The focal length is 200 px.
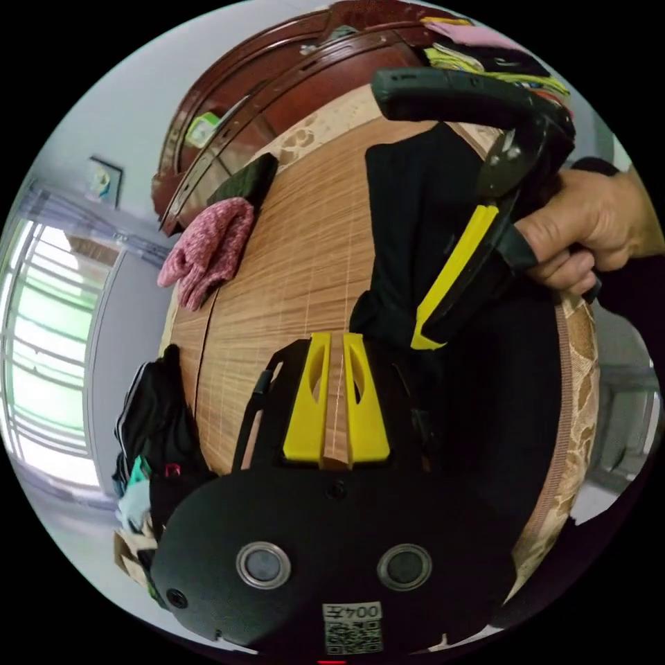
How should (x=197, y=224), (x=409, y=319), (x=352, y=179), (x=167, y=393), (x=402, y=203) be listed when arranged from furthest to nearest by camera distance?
1. (x=167, y=393)
2. (x=197, y=224)
3. (x=352, y=179)
4. (x=402, y=203)
5. (x=409, y=319)

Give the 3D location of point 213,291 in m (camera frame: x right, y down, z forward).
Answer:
(-0.417, -0.163, 0.592)

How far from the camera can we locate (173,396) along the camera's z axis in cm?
52.7

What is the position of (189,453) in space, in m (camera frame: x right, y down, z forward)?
(-0.416, 0.330, 0.410)

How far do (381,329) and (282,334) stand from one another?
18.9cm

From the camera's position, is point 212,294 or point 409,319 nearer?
point 409,319

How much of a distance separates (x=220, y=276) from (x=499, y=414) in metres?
0.647

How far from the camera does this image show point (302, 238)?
376mm

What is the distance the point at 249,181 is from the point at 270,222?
0.971ft

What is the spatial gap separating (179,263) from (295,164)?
1.762ft

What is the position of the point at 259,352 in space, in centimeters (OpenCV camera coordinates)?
(-14.5, 2.8, 36.4)

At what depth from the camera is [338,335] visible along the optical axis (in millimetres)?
268

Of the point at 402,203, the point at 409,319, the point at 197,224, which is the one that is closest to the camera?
the point at 409,319

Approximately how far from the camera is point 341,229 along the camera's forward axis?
1.034 feet

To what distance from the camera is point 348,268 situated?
11.23 inches

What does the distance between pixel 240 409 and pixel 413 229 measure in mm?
439

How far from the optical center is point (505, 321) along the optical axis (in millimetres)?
143

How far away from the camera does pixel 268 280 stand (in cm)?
40.5

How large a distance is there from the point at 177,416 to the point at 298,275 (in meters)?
0.578

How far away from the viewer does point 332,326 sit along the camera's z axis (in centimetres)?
27.8

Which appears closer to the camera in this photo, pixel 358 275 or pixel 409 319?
pixel 409 319

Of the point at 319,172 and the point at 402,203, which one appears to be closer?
the point at 402,203

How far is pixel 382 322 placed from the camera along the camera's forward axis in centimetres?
21.6
